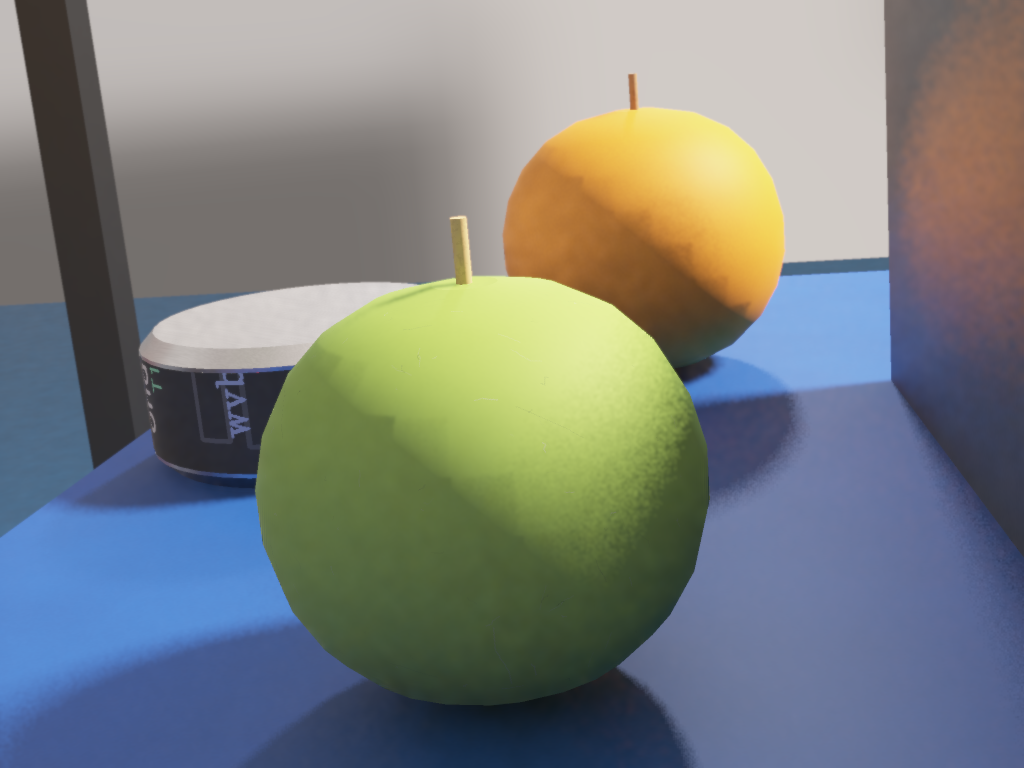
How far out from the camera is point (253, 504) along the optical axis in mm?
332

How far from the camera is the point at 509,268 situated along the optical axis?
1.344ft

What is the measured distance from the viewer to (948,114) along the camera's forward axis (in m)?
0.301

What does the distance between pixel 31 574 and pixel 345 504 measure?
131 mm

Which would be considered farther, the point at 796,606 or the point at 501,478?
the point at 796,606

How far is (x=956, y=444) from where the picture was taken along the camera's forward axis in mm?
314

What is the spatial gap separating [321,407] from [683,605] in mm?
87

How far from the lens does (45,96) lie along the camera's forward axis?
1.538 m

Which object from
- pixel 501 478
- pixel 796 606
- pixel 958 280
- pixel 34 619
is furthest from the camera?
pixel 958 280

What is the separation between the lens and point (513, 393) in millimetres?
196

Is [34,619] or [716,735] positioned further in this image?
[34,619]

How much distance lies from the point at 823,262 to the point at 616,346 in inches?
176.94

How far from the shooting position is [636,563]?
201mm

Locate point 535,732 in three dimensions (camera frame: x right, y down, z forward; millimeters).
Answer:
(4, 53, 216)

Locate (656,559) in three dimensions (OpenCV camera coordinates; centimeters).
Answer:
(2.1, 2.5, 20.4)

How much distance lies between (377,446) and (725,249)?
206 millimetres

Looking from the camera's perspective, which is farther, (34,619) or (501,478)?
(34,619)

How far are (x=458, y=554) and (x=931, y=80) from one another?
7.16 inches

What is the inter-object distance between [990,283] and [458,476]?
134 millimetres

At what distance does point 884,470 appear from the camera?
317 mm

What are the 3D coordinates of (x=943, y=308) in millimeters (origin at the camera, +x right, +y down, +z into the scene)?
(97, -17, 318)

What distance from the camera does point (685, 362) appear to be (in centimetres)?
40.7

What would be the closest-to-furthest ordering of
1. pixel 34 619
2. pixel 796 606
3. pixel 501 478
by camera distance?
pixel 501 478 < pixel 796 606 < pixel 34 619
